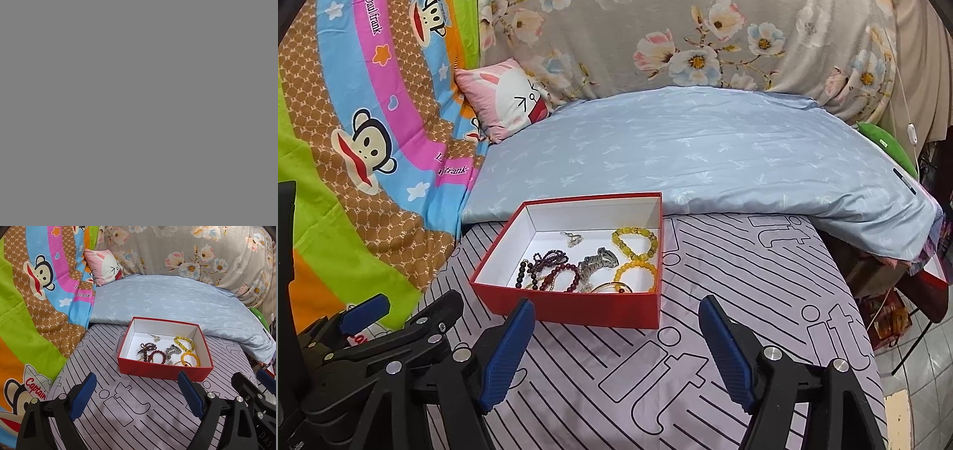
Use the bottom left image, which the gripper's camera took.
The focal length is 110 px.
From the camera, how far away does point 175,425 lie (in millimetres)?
179

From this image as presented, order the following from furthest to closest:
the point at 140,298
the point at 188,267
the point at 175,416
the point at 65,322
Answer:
the point at 188,267 → the point at 140,298 → the point at 65,322 → the point at 175,416

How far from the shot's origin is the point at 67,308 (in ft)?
1.298

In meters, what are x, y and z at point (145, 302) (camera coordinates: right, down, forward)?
(0.037, -0.172, 0.532)

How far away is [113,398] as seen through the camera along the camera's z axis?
0.231m

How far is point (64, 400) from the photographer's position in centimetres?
5.8

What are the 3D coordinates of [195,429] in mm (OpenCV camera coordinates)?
(128, 199, 163)

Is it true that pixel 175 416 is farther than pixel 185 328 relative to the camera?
No

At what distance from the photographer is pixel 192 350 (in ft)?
1.114

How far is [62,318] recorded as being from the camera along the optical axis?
364 mm

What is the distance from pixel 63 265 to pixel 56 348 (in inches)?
17.49

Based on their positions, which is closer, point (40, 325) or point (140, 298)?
point (40, 325)

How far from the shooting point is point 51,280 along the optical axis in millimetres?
348

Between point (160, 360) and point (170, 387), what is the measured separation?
0.089m

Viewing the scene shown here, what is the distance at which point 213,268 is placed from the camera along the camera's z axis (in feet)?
2.520

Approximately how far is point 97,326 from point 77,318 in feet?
0.318

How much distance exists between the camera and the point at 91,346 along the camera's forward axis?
0.358m

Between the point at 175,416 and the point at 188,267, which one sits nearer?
the point at 175,416

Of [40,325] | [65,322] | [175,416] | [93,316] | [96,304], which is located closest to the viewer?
[175,416]

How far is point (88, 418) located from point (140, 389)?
0.143m

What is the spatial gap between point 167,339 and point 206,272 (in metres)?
0.977

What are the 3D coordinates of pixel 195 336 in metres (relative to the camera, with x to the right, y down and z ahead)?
(0.201, -0.005, 0.359)

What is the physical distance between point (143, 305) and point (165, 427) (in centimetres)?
47.0
